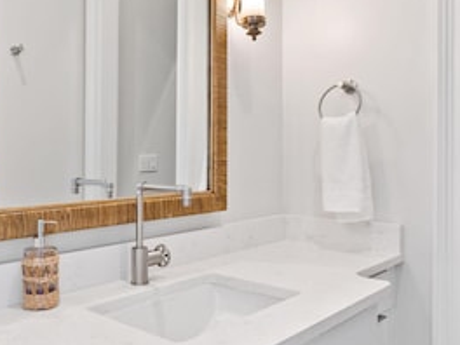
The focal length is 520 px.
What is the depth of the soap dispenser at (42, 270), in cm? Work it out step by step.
Edge pixels: (40, 219), (39, 311)
Actual span ≈ 20.5 cm
Span in pixels = √((40 − 39)² + (311 − 219)²) = 92 px
Distance = focal length × actual span ÷ span in pixels = 520 × 20.5 ÷ 92 = 115.9 cm
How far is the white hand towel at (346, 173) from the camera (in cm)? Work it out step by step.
Edge pixels: (345, 114), (351, 221)
Actual span ≈ 35.4 cm
Span in pixels = √((351 − 345)² + (221 − 114)²) = 107 px
Distance = focal length × actual span ÷ span in pixels = 520 × 35.4 ÷ 107 = 172.0 cm
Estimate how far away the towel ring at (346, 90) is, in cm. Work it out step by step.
Edge pixels: (318, 99), (363, 99)
Actual span ≈ 15.3 cm
Span in pixels = 363 − 318 = 45 px
Distance = focal length × actual span ÷ span in pixels = 520 × 15.3 ÷ 45 = 176.8 cm
